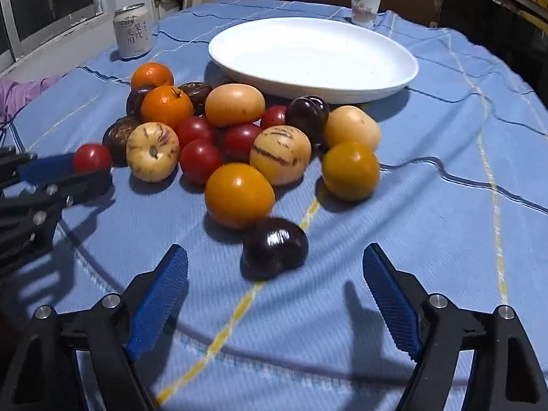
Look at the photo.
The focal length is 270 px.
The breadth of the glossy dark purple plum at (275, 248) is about 35 mm.
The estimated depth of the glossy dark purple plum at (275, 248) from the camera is 121 mm.
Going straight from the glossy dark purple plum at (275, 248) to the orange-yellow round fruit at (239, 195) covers 33 mm.
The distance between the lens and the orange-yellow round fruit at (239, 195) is 136 mm.
